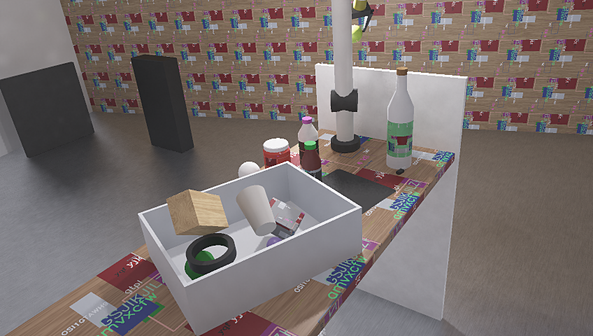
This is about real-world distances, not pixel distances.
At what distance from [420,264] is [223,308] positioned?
1054mm

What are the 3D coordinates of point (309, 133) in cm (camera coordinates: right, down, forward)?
(3.9, -10.4, 131.4)

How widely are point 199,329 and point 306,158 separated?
0.510 metres

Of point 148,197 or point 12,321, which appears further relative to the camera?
point 148,197

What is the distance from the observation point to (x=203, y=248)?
0.929 metres

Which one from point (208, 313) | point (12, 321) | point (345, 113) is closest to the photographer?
point (208, 313)

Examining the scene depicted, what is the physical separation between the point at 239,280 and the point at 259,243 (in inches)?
9.09

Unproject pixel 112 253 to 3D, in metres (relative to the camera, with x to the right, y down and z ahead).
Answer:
(-0.961, 0.448, 2.288)

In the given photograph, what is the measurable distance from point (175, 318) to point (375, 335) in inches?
41.68

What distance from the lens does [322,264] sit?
0.933 metres

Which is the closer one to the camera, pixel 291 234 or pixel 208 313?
pixel 208 313

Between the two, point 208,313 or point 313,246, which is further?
point 313,246

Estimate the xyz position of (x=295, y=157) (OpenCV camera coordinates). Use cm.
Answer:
(-0.4, -3.6, 146.7)

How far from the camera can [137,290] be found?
3.061 feet

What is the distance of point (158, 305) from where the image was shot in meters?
0.889

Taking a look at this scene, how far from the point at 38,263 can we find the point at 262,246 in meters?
1.782

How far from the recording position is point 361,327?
172.9cm

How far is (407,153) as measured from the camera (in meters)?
1.314

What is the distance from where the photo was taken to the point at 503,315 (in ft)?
5.685

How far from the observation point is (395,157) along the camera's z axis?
1321 millimetres

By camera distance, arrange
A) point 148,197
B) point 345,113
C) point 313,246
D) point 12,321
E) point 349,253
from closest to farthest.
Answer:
1. point 313,246
2. point 349,253
3. point 345,113
4. point 12,321
5. point 148,197

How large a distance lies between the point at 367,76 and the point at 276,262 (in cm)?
83.7

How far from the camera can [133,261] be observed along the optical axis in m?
1.025
